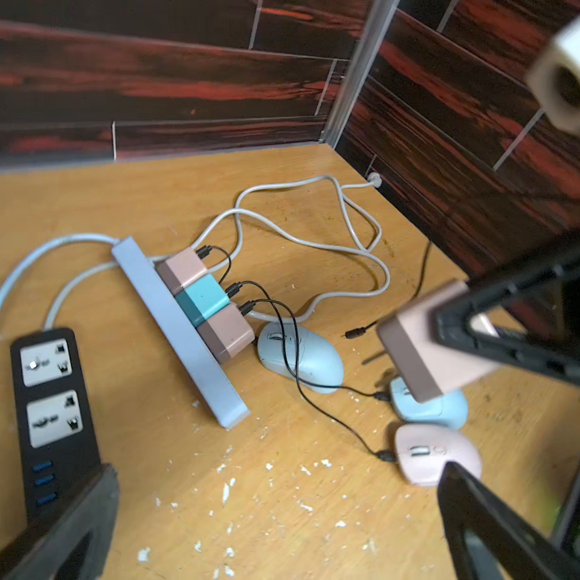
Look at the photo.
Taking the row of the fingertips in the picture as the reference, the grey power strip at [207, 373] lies above it.
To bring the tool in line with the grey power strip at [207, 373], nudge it left.
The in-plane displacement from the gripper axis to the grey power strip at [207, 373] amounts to 59 mm left and 109 mm down.
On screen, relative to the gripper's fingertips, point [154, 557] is lower.
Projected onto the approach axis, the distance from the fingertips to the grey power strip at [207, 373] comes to 174 mm.
